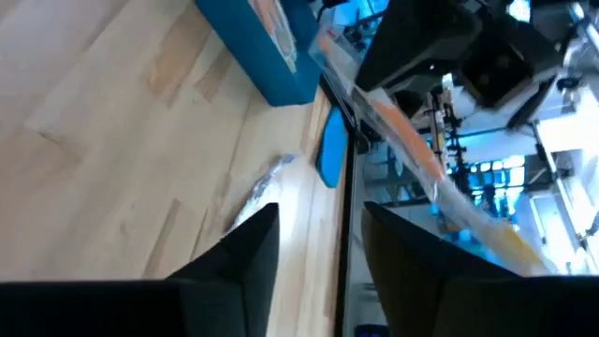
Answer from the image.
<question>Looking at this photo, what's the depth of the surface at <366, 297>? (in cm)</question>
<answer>The depth is 300.0 cm.</answer>
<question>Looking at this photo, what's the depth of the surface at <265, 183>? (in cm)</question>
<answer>The depth is 43.1 cm.</answer>
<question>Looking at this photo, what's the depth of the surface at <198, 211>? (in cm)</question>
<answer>The depth is 32.7 cm.</answer>
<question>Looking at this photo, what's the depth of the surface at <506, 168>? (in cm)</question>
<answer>The depth is 361.5 cm.</answer>
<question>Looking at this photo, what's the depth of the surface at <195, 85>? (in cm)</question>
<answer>The depth is 35.3 cm.</answer>
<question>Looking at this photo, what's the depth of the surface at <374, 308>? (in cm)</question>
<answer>The depth is 310.3 cm.</answer>
